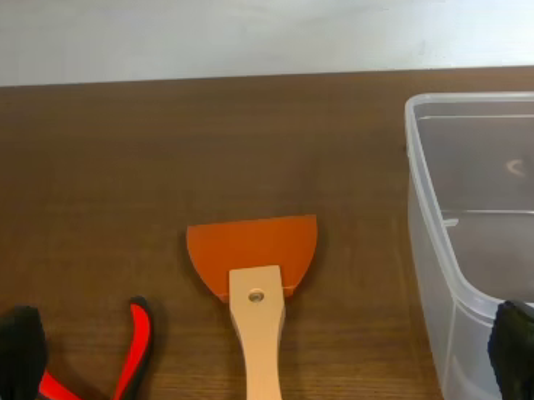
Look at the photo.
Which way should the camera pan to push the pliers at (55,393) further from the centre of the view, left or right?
right
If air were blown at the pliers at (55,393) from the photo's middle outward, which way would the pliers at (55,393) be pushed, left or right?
left
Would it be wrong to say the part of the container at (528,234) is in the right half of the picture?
no
